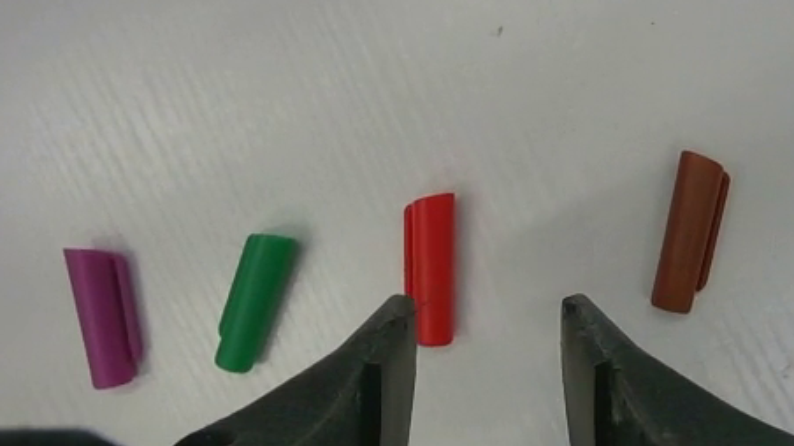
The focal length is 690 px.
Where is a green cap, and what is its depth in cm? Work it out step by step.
Location: (267, 255)
Edge pixels: (230, 371), (275, 236)
Apparent size = √((275 - 230)² + (371 - 236)²) = 142 px
Physical size ≈ 4.1 cm
Depth = focal length × physical size / apparent size = 690 × 4.1 / 142 = 19.9 cm
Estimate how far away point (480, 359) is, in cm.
19.5
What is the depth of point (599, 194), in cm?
18.8
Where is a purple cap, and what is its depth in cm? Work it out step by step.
Location: (101, 273)
Edge pixels: (94, 250), (123, 382)
Apparent size = √((123 - 94)² + (382 - 250)²) = 135 px
Physical size ≈ 3.9 cm
Depth = focal length × physical size / apparent size = 690 × 3.9 / 135 = 19.9 cm
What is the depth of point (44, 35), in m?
0.200
